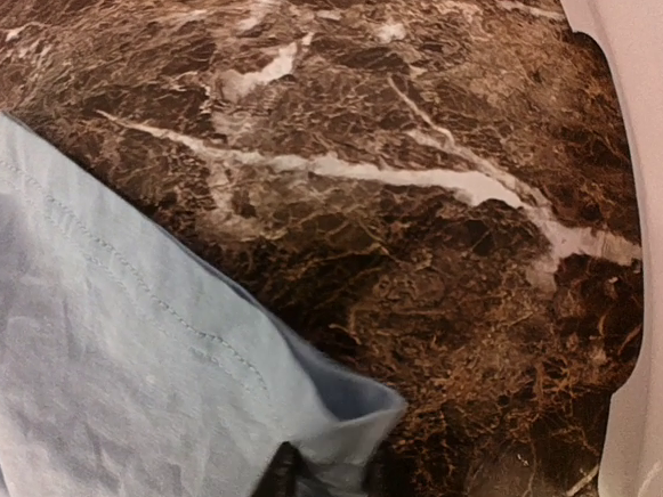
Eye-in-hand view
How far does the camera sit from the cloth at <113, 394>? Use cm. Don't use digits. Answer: nine centimetres
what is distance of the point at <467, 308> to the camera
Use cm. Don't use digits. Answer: ten centimetres
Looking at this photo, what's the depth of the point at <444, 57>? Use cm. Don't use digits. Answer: ten centimetres
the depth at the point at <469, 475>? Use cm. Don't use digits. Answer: nine centimetres
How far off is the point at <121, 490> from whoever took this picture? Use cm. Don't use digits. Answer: eight centimetres
